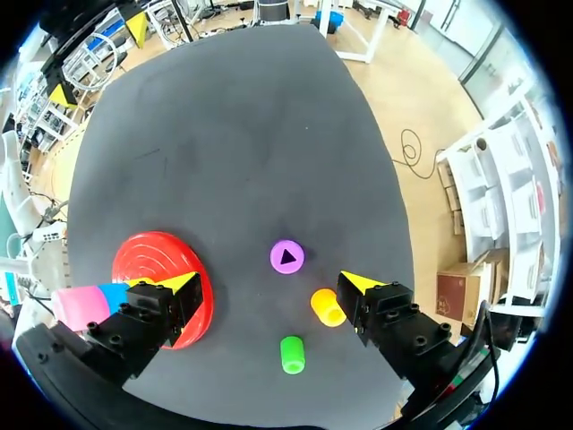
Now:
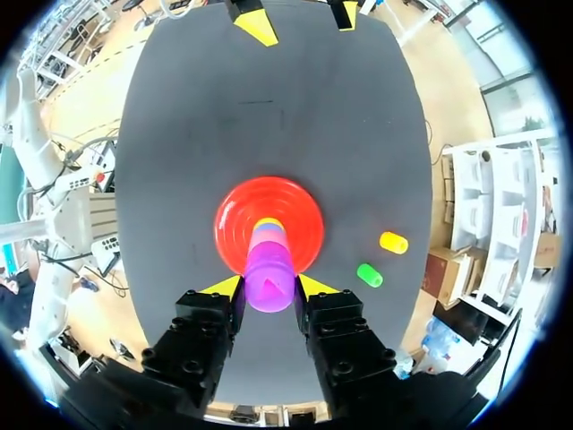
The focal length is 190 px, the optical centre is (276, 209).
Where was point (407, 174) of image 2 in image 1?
[345, 194]
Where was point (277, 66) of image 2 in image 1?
[169, 110]
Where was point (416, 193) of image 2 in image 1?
[369, 221]
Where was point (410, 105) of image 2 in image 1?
[339, 98]
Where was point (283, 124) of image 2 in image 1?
[165, 172]
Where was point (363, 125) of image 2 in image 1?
[259, 145]
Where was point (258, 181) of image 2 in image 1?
[135, 238]
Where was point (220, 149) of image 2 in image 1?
[120, 208]
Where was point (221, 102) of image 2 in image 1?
[123, 161]
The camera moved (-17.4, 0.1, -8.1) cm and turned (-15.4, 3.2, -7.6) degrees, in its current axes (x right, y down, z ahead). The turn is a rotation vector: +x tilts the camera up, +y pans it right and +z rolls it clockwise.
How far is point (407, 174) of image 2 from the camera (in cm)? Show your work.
In image 1: (345, 194)
Lens distortion: too large to triangulate
Depth ≈ 29.6 cm
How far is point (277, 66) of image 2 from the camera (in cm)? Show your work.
In image 1: (169, 110)
Lens distortion: too large to triangulate
Depth ≈ 27.3 cm
